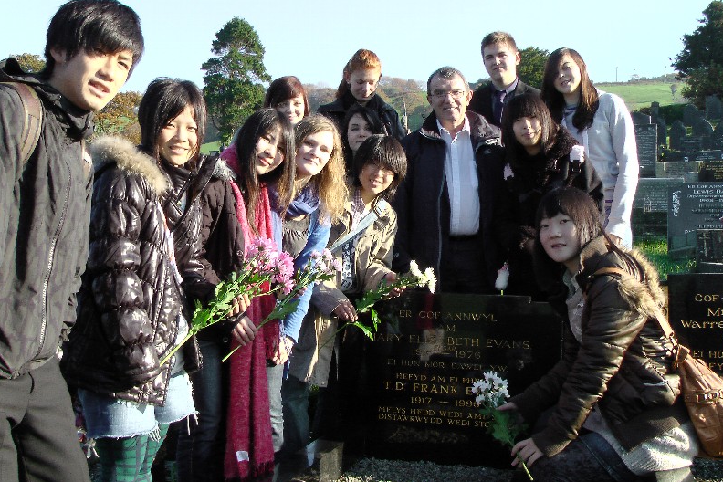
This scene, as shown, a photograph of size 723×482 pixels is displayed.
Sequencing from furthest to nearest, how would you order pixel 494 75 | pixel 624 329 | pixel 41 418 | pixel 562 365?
pixel 494 75 → pixel 562 365 → pixel 624 329 → pixel 41 418

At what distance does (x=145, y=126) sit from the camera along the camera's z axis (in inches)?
121

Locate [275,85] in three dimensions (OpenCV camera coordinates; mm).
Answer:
(-618, -1115, 5220)

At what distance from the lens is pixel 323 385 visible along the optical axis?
14.9 feet

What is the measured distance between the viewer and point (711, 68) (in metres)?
39.0

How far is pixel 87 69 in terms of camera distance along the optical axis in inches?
86.0

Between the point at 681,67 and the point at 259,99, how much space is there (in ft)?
89.7

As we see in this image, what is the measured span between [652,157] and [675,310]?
43.7 ft

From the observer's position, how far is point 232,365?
3.72m

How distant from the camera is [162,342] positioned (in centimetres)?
266

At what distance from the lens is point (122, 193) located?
2599mm

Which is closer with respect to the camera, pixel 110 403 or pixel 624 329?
pixel 110 403

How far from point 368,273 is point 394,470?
1278 mm

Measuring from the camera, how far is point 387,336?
4816 millimetres

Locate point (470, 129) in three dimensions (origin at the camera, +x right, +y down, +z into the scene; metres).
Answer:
(0.75, -0.77, 5.02)

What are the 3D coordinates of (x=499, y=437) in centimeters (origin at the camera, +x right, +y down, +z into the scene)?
(76, 108, 399)

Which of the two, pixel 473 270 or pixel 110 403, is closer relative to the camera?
pixel 110 403

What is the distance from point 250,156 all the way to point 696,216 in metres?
10.5

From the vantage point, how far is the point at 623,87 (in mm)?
71415

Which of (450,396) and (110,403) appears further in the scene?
(450,396)

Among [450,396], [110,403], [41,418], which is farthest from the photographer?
[450,396]

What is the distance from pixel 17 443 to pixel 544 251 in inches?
110

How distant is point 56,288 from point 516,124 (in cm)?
327
